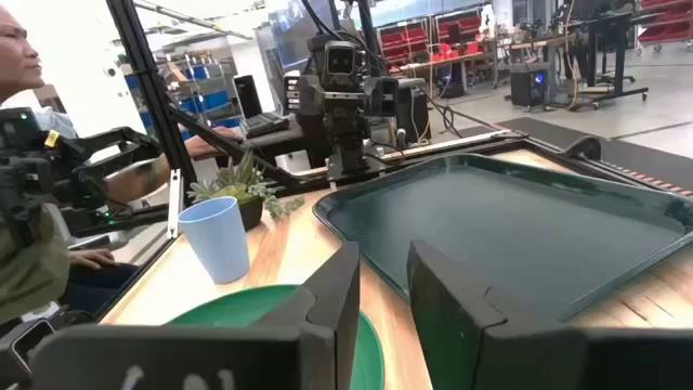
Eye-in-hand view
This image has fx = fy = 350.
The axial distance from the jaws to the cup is 12 in.
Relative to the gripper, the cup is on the left.
